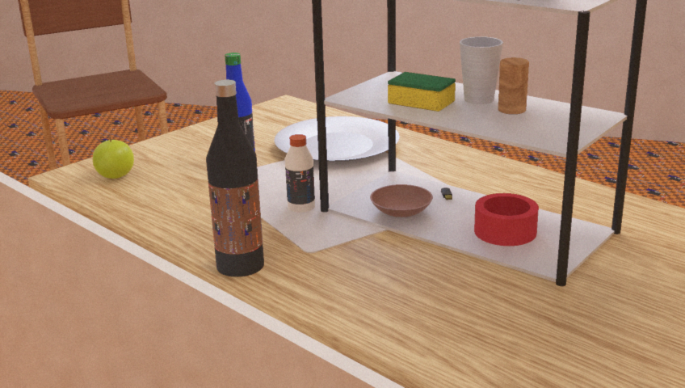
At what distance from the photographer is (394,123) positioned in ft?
5.47

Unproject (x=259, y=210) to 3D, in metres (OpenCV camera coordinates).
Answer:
(-0.128, 0.025, 1.349)

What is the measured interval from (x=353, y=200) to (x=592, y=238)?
16.68 inches

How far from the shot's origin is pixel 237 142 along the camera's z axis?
1.29 m

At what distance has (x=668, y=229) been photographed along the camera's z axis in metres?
1.47

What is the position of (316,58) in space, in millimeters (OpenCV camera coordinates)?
(-43, -224, 1447)

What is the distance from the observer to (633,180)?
359.1 centimetres

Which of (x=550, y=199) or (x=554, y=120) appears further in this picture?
(x=550, y=199)

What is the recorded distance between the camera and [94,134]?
427.8cm

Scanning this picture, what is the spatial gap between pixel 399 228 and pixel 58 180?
71.0 centimetres

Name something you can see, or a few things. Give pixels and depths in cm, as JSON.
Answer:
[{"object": "plate", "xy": [340, 137], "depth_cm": 189.8}, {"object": "bowl", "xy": [401, 200], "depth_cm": 157.1}]

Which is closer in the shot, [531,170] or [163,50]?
[531,170]

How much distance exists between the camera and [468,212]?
152.8cm

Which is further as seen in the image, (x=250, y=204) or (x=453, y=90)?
(x=453, y=90)

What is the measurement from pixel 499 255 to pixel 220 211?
0.44m

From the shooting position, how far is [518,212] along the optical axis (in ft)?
4.84

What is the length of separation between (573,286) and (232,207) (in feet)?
1.71

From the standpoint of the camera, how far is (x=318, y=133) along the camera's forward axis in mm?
1502
